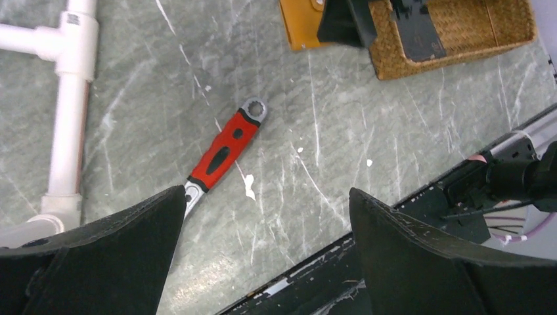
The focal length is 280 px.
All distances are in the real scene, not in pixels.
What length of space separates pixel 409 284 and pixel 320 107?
32.9 centimetres

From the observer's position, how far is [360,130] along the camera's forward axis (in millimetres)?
407

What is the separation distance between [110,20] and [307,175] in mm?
304

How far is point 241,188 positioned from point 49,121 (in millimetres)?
225

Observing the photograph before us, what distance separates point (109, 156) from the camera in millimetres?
321

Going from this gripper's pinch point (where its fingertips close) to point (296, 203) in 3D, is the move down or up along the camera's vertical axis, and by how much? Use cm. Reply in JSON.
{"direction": "down", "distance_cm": 4.1}

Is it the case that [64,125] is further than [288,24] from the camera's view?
No

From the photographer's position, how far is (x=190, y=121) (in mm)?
346

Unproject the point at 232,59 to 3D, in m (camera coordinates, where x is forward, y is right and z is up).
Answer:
(0.364, -0.058, 0.129)

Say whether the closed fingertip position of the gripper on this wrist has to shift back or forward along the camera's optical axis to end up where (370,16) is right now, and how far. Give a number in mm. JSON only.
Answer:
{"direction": "forward", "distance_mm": 103}

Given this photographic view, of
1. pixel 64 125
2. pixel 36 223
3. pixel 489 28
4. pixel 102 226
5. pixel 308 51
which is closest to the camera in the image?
pixel 102 226

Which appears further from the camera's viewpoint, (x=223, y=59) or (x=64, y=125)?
(x=223, y=59)

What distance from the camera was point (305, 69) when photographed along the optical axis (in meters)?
0.39

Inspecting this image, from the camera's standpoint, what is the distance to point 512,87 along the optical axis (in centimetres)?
49.1

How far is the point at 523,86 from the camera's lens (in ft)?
1.63

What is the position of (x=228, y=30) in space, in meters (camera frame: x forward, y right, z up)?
(0.364, -0.063, 0.166)

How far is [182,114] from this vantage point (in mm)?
344

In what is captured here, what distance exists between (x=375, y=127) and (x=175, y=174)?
0.28 meters

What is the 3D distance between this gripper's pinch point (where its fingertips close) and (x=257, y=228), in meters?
0.23

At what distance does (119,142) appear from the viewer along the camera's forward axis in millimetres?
324

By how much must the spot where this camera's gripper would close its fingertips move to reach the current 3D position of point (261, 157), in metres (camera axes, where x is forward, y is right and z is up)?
(0.218, -0.015, 0.019)

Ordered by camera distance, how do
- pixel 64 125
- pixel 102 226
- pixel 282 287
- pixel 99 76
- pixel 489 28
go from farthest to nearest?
pixel 489 28 > pixel 282 287 > pixel 99 76 > pixel 64 125 > pixel 102 226

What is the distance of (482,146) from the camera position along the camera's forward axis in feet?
1.53

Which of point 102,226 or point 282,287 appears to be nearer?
point 102,226

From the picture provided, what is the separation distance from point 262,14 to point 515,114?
0.46 metres

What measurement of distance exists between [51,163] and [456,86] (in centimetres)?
56.3

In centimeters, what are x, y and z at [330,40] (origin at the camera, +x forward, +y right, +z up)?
(30.8, 5.7, 13.0)
